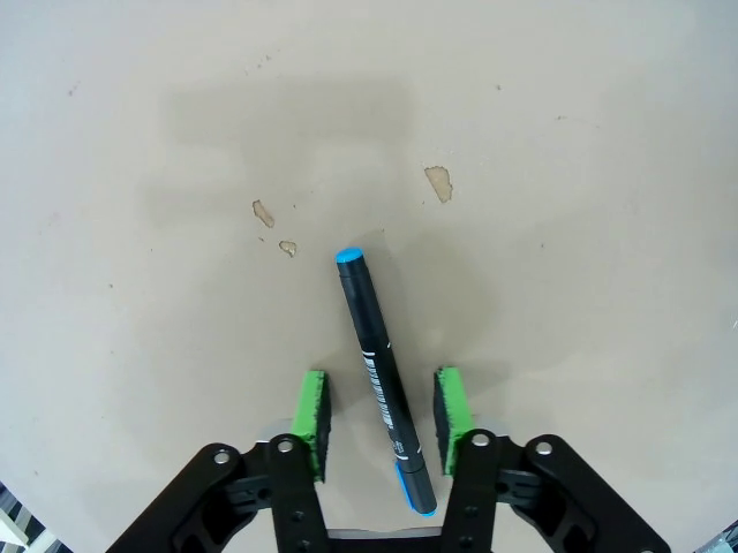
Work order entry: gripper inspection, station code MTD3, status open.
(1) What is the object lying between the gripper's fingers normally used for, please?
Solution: It is normally used for writing or drawing.
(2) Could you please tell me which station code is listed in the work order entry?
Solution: The station code listed is MTD3.
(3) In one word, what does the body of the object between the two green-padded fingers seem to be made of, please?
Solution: Plastic
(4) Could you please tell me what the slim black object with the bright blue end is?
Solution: It is a marker pen.
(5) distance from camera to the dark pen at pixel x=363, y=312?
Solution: ~13.6 cm
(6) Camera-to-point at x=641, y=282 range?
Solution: ~14.0 cm
